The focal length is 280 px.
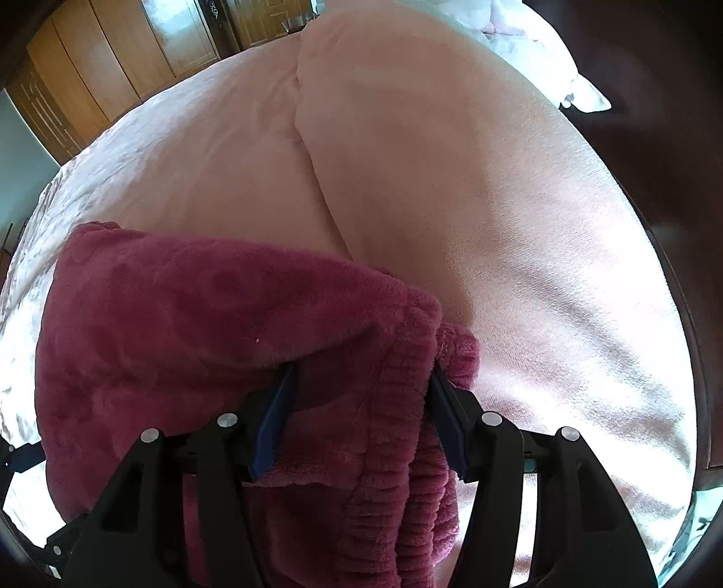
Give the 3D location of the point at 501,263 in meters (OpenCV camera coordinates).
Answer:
(0.072, -0.017, 0.129)

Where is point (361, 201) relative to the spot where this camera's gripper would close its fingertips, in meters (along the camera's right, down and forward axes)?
(0.000, -0.101, 0.052)

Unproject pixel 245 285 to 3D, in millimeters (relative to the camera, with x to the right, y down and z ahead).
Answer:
(-45, -5, 106)

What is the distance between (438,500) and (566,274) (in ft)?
0.40

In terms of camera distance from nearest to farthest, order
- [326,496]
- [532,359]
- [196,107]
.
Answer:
[326,496]
[532,359]
[196,107]

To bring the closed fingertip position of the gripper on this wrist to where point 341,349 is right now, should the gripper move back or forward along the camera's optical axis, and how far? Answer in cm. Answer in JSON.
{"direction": "back", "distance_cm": 3.0}

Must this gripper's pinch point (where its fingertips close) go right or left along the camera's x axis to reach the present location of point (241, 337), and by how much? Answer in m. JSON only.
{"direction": "left", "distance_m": 0.047}

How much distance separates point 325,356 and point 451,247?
0.284ft

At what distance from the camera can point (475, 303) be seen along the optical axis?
0.13 m

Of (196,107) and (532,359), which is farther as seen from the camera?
(196,107)

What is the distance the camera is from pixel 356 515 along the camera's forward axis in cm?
7.9

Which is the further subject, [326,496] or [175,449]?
[326,496]

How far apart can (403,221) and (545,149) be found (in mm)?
100

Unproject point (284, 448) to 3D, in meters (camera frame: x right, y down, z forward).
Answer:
(-0.027, 0.055, 0.089)

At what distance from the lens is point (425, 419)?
0.10 m

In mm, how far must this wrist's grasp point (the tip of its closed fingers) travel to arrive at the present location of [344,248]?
98

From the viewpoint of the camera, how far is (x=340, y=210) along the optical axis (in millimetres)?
197

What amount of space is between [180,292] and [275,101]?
18.30 inches

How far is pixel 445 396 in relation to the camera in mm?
85

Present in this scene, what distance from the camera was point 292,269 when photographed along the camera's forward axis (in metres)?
0.11

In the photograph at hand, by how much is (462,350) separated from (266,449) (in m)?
0.08

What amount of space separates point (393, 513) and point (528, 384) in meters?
0.09

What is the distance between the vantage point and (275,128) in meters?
0.36

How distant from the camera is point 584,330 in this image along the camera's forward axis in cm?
10.9

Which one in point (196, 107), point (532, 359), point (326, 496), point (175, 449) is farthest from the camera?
point (196, 107)

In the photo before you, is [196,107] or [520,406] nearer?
[520,406]

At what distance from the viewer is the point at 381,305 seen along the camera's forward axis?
0.10 metres
